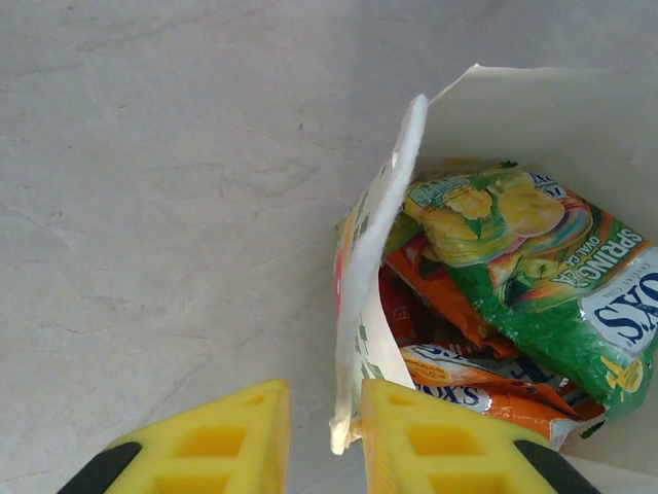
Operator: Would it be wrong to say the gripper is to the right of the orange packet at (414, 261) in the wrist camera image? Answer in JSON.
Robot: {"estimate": "yes"}
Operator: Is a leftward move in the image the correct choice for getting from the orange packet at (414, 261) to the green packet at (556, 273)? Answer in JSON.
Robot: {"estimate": "no"}
